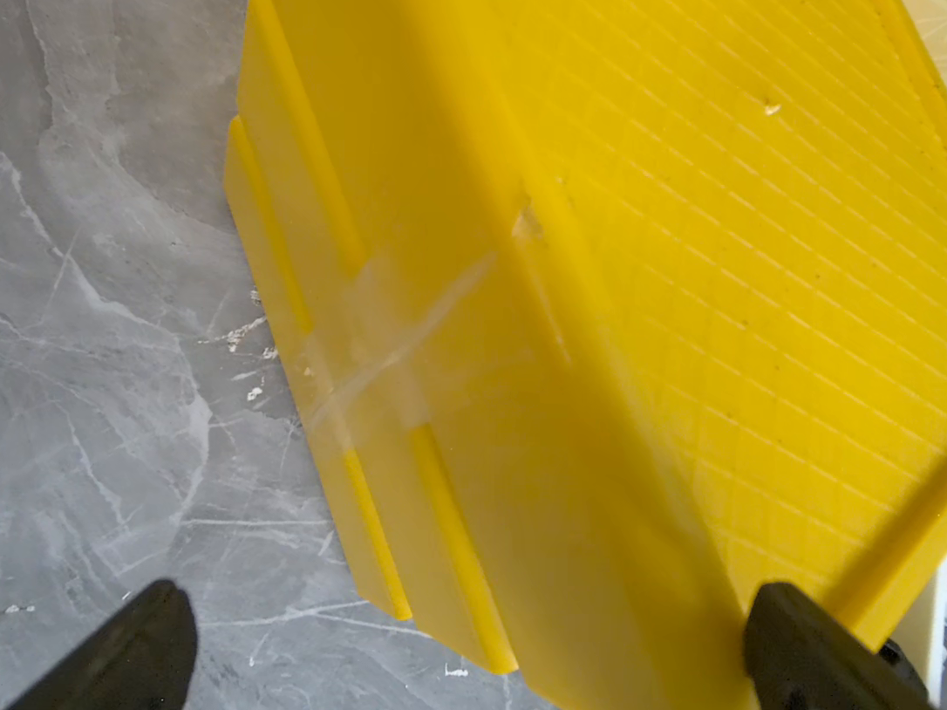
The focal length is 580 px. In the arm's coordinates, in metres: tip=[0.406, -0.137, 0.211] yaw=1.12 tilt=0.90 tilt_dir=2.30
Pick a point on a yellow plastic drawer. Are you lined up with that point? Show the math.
Yellow plastic drawer: at (679, 349)
Where the gripper would land if lowered straight down: (269, 543)
Error right in the image ≈ 0.042 m
Error up in the image ≈ 0.042 m
Image right, in the arm's axes = (cos(yaw), sin(yaw)) = (cos(1.12), sin(1.12)) = (0.436, 0.900)
Image up, in the arm's axes = (-sin(yaw), cos(yaw)) = (-0.900, 0.436)
Move = error right · image right + error up · image up = 0.042 · (0.436, 0.900) + 0.042 · (-0.900, 0.436) = (-0.019, 0.056) m
New position = tip + move = (0.406, -0.137) + (-0.019, 0.056) = (0.387, -0.081) m
Distance to move = √((-0.019)² + 0.056²) = 0.059 m
Lined up (within 0.02 m)? 0.059 ≥ 0.02, so no
